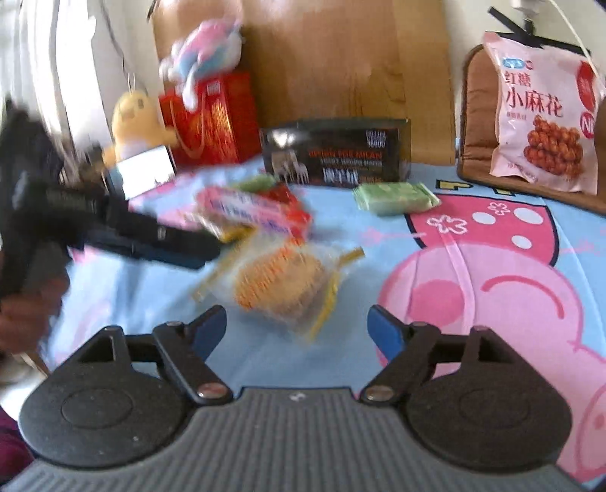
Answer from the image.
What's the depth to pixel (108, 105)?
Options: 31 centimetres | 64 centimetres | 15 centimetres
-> 64 centimetres
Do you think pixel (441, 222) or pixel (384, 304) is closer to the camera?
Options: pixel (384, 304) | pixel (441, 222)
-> pixel (384, 304)
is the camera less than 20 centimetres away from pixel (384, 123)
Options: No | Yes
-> No
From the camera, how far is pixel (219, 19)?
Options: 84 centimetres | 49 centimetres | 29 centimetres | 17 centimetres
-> 49 centimetres
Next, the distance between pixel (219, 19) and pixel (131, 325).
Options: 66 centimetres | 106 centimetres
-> 66 centimetres
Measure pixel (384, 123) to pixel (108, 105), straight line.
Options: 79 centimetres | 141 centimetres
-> 79 centimetres
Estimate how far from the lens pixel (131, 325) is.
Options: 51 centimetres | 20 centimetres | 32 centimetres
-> 20 centimetres
